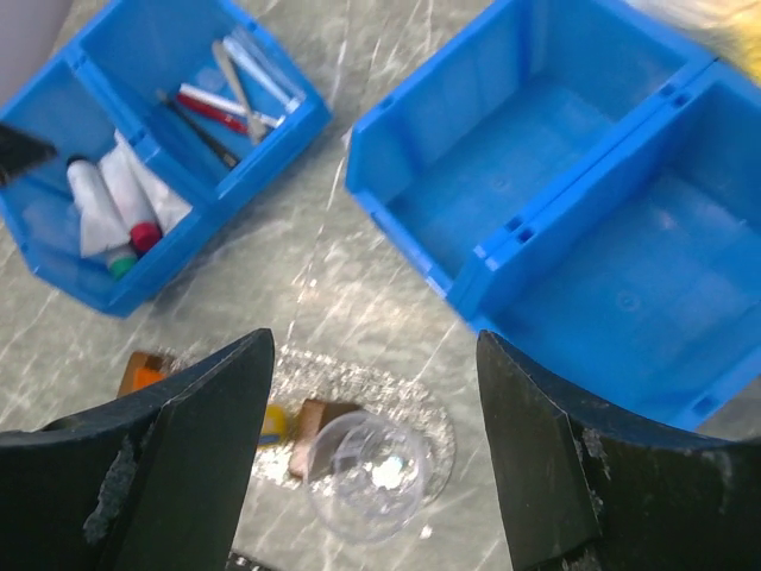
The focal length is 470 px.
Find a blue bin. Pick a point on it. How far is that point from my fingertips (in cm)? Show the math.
Where the fingertips would meet: pixel (372, 341), depth: about 14.9 cm
Blue bin: pixel (144, 46), depth: about 52.5 cm
Forward = object depth - fingertip depth = 52.5 - 14.9 = 37.6 cm
Right of the fingertips: about -27.2 cm
Down from the fingertips: about -28.6 cm
Straight-line distance = sqrt(forward^2 + right^2 + down^2) = sqrt(37.6^2 + (-27.2)^2 + (-28.6)^2) = 54.5 cm
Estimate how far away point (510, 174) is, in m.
0.437
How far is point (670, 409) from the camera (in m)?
0.281
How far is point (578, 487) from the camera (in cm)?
6.7
